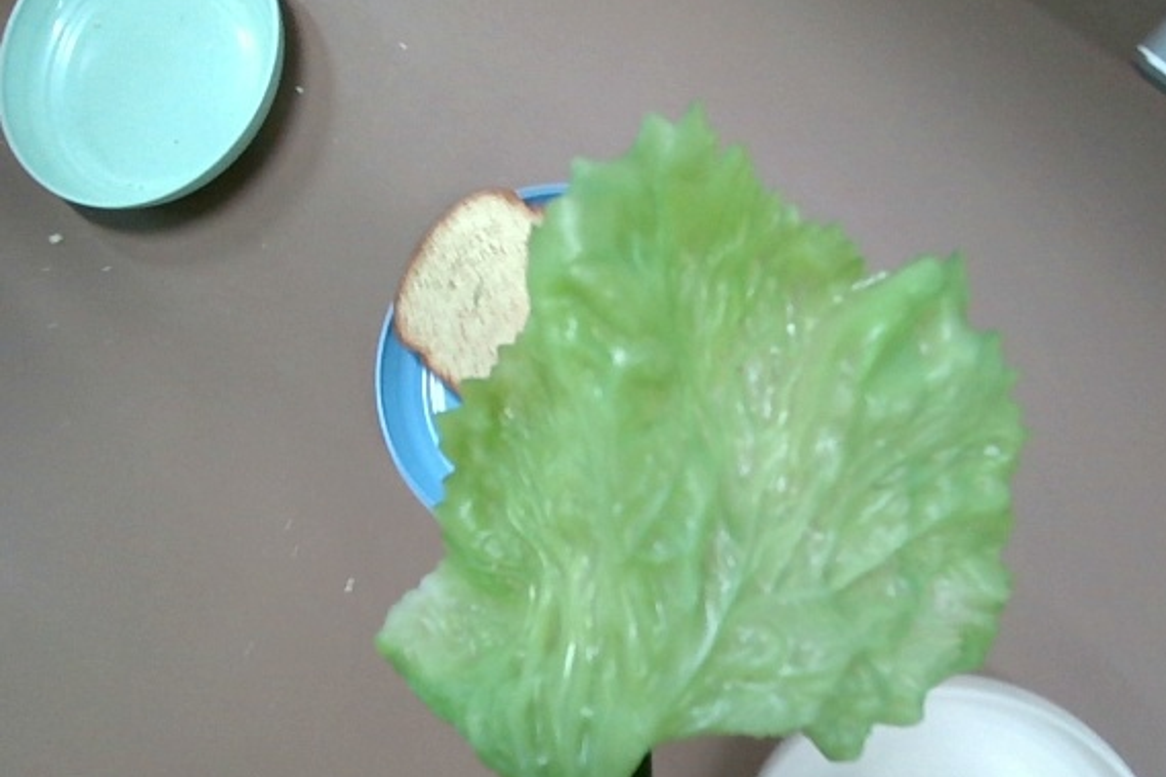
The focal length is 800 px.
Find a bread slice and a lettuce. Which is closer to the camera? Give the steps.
Bread slice: pixel (462, 298), depth: about 42.3 cm
Lettuce: pixel (726, 509), depth: about 12.8 cm
Compare the depths: 12.8 < 42.3
Closer to the camera: lettuce
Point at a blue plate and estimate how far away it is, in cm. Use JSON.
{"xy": [412, 392], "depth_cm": 44.8}
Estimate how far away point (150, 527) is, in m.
0.495
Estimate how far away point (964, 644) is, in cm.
13.7
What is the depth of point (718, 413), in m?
0.131
